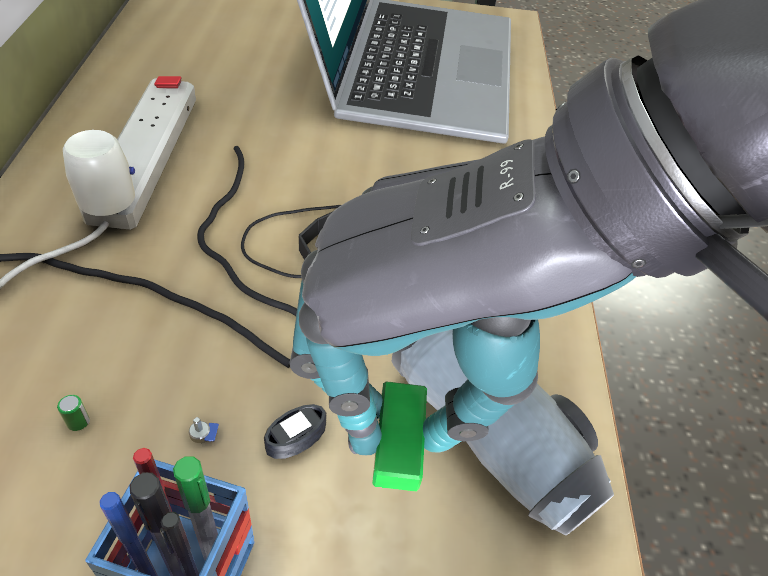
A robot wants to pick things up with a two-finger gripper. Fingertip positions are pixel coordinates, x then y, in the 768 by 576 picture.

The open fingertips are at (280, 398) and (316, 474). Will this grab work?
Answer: Yes

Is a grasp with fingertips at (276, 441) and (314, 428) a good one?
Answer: No

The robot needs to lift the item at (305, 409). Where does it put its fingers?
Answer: [[280, 411], [311, 460]]

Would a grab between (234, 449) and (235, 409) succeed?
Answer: No

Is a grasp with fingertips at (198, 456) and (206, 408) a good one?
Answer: Yes

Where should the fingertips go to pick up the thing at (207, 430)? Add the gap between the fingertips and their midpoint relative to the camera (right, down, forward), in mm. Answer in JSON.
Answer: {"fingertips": [[199, 452], [207, 411]], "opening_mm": 38, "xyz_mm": [-147, 117, 539]}

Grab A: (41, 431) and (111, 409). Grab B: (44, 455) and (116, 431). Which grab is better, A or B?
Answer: A

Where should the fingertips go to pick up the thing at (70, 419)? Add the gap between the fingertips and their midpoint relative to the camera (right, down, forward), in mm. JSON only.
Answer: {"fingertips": [[51, 431], [100, 406]], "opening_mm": 39, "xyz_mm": [-249, 106, 536]}

